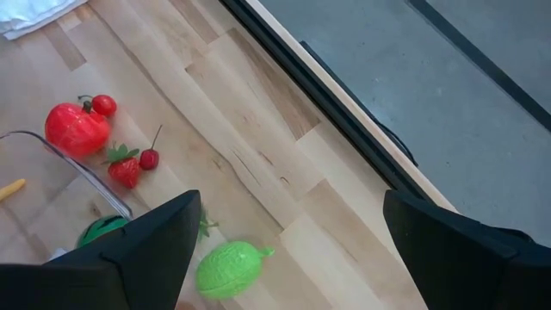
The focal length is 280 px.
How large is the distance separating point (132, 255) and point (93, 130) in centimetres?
28.6

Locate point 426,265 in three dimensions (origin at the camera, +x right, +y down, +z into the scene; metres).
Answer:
(0.046, 0.034, 0.084)

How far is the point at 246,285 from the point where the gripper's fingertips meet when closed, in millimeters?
195

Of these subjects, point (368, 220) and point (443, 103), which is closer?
point (368, 220)

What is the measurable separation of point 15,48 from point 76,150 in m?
0.18

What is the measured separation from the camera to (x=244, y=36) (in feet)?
1.21

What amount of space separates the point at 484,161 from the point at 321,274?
1.28m

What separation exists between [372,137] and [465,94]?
127.9 cm

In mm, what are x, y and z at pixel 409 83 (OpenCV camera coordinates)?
(628, -325, 1303)

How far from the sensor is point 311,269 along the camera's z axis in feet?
1.01

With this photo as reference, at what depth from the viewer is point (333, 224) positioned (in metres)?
0.32

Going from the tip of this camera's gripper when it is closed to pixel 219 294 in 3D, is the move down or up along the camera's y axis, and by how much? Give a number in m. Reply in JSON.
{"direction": "down", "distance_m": 0.114}

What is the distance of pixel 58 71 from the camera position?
345mm

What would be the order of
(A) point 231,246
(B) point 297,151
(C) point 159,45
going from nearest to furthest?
1. (A) point 231,246
2. (B) point 297,151
3. (C) point 159,45

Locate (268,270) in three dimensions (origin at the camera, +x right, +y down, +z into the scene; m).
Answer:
(-0.007, 0.128, 0.305)

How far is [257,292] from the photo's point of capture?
0.30 meters

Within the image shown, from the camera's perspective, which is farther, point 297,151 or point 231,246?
point 297,151

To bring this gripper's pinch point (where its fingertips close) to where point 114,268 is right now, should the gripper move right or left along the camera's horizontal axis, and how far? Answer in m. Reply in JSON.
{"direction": "left", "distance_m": 0.043}

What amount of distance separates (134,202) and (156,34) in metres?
0.22

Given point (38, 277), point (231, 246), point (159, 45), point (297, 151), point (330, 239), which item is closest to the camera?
point (38, 277)

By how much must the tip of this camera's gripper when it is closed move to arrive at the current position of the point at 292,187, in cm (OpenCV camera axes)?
(1.0, 2.1, 21.7)

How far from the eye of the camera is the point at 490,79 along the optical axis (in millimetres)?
1332

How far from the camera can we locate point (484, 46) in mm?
1372

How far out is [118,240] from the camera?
2.57 inches

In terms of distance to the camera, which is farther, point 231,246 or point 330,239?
point 330,239

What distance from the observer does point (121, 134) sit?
0.33 metres

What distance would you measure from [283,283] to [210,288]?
0.08 meters
